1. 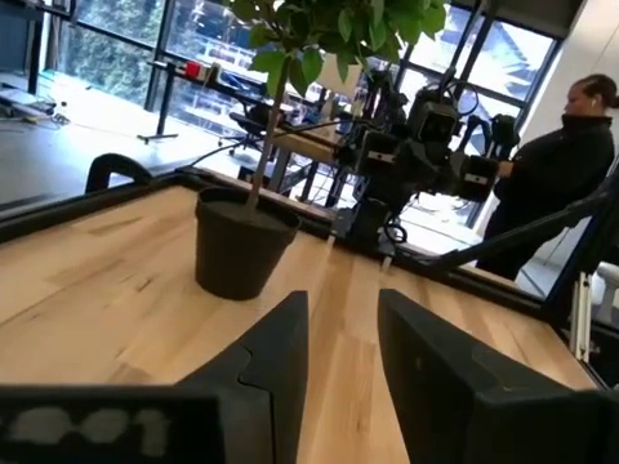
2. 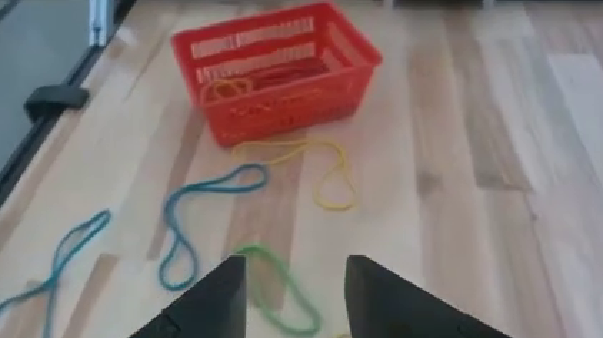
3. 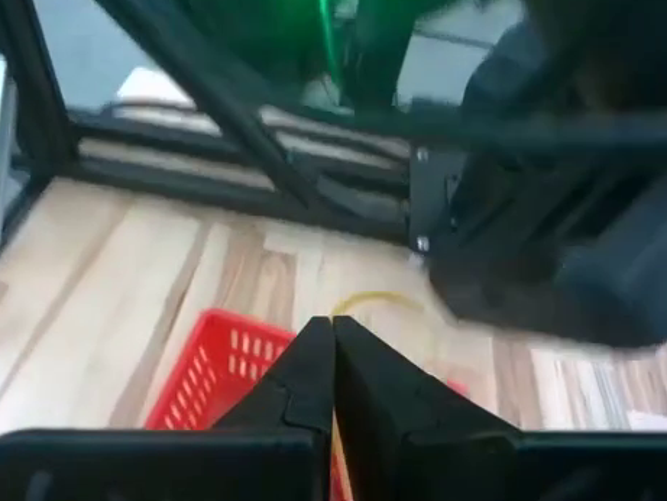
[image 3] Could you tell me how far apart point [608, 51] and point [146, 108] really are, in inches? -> 16.2
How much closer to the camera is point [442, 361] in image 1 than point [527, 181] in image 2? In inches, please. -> 11.6
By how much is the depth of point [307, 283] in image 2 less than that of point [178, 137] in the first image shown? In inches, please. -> 166.9
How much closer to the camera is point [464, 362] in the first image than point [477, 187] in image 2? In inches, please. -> 11.5
